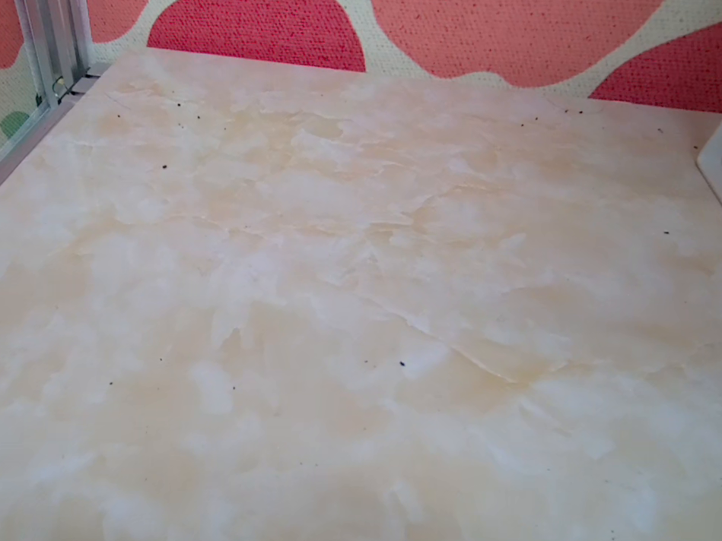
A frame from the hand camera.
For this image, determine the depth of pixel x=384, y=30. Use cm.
41.7 centimetres
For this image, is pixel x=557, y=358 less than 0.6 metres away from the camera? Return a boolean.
true
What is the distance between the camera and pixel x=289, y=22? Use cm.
41.1 centimetres
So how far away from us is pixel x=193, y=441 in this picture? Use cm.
17.6 centimetres
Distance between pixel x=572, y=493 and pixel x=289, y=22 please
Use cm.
35.1 centimetres
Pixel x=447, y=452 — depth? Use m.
0.199 metres
